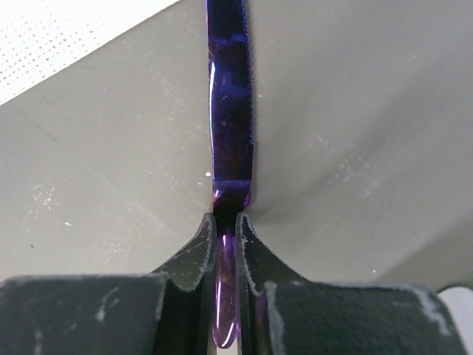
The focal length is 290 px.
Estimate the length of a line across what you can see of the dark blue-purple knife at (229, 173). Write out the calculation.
Actual size ~ 1.8 cm
Opposite edges: (213, 174), (251, 173)
Size in the image = sqrt((251 - 213)**2 + (174 - 173)**2) = 38 px
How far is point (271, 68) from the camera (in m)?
0.121
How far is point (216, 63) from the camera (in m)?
0.120
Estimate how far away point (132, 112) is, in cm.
13.7
